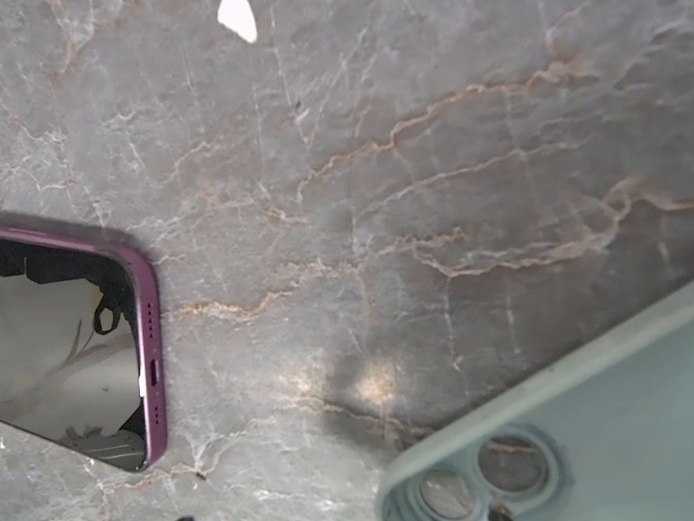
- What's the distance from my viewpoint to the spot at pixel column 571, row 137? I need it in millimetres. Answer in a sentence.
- The distance from the camera to the spot at pixel column 571, row 137 is 85 millimetres.
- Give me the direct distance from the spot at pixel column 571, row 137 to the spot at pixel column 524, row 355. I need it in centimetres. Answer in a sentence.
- Measured in 3D, the distance from the spot at pixel column 571, row 137 to the spot at pixel column 524, row 355 is 4.2 centimetres.
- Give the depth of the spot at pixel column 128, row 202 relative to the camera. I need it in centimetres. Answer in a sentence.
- The spot at pixel column 128, row 202 sits 13.0 centimetres from the camera.
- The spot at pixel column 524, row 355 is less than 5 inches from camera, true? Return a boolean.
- True
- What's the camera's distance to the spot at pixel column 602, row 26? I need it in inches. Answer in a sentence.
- Relative to the camera, the spot at pixel column 602, row 26 sits at a depth of 3.2 inches.
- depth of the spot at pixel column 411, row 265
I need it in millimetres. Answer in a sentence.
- The estimated depth of the spot at pixel column 411, row 265 from the camera is 100 millimetres.
